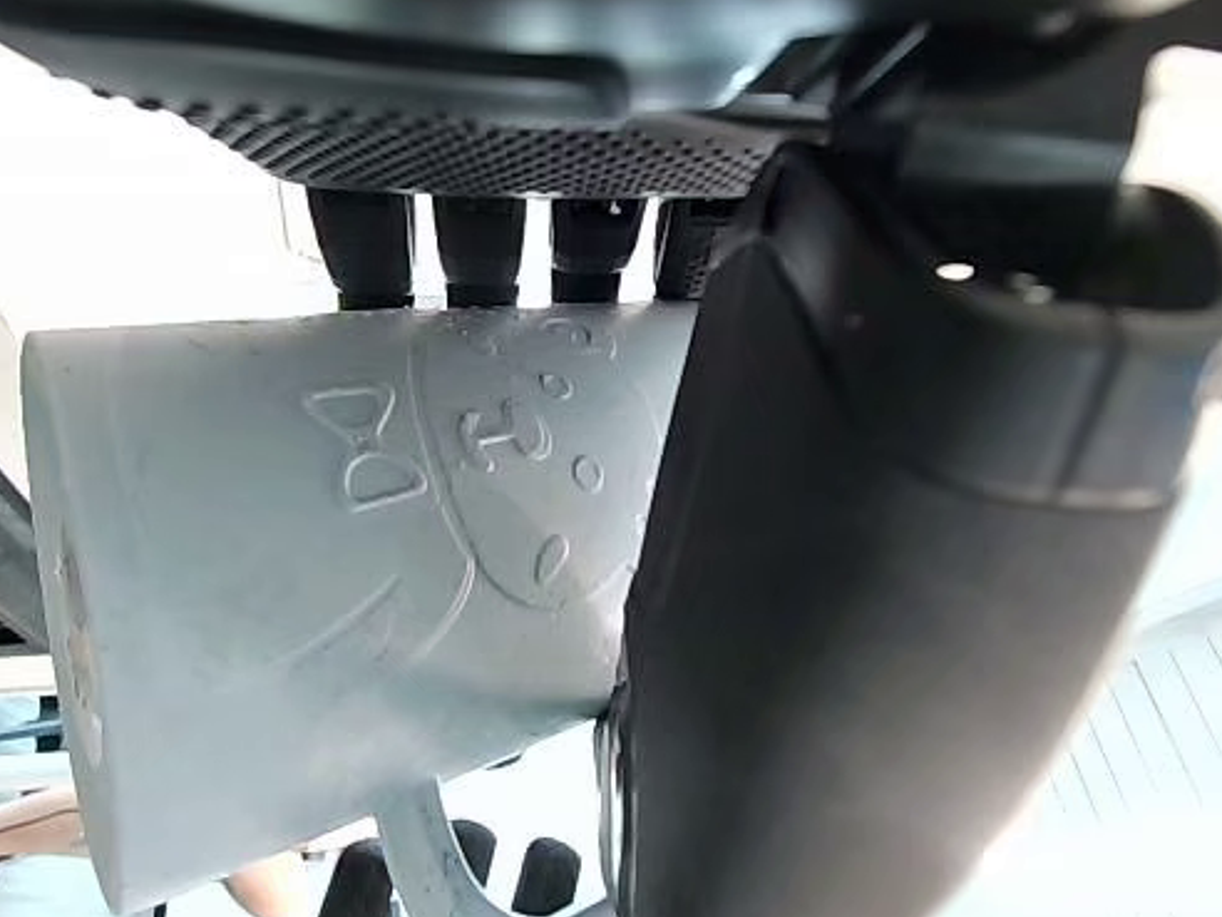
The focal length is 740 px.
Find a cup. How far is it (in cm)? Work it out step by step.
Pixel: (331, 600)
Opposite edges: (356, 315), (386, 798)
Apparent span = √((386 − 356)² + (798 − 315)²) = 484 px
Actual span ≈ 6.3 cm
Depth = focal length × actual span / apparent span = 740 × 6.3 / 484 = 9.6 cm
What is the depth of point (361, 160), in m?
0.079
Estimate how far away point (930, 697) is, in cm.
5.6
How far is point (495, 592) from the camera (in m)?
0.096
